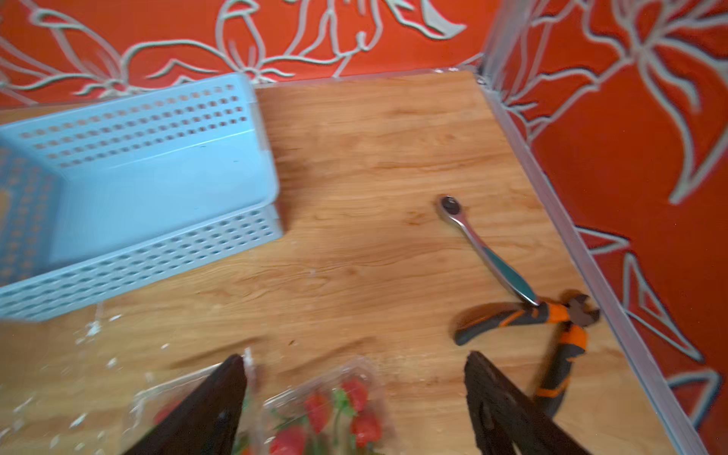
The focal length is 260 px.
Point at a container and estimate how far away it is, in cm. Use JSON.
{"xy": [314, 419], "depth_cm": 23.0}
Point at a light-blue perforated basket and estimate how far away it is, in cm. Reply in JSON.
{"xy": [140, 182], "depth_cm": 35.7}
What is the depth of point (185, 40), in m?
0.441
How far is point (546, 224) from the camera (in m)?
0.328
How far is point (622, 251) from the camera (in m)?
0.301
